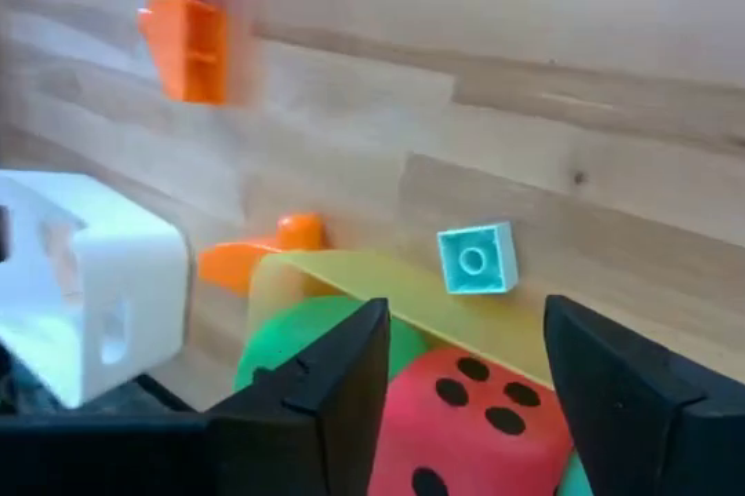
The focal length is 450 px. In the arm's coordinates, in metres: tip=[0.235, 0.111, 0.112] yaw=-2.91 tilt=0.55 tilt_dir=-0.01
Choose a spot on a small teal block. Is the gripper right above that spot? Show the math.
Small teal block: pixel (478, 250)
Going straight down, the gripper lands at: (590, 235)
Error right in the picture ≈ -0.047 m
Error up in the picture ≈ -0.007 m
Picture right, in the arm's axes = (cos(yaw), sin(yaw)) = (cos(-2.91), sin(-2.91)) = (-0.973, -0.230)
Picture up, in the arm's axes = (-sin(yaw), cos(yaw)) = (0.230, -0.973)
Move = error right · picture right + error up · picture up = -0.047 · (-0.973, -0.230) + (-0.007) · (0.230, -0.973) = (0.044, 0.018) m
New position = tip + move = (0.235, 0.111) + (0.044, 0.018) = (0.279, 0.129) m
Length of the move = √(0.044² + 0.018²) = 0.048 m
Lined up (within 0.02 m)? 0.048 ≥ 0.02, so no
